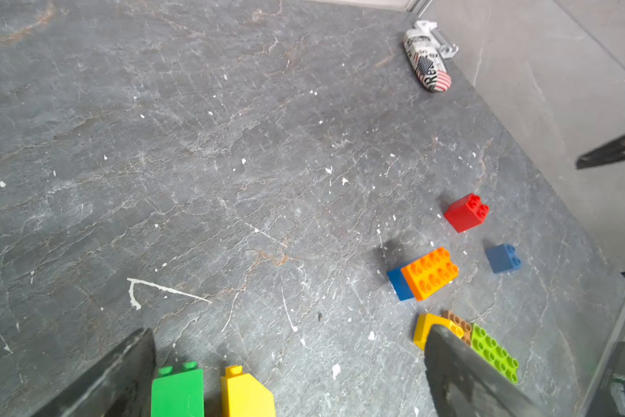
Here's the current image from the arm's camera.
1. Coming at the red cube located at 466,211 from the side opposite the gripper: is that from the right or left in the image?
right
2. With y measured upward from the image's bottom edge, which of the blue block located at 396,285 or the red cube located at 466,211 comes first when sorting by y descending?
the red cube
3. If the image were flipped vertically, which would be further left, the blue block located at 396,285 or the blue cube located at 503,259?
the blue block
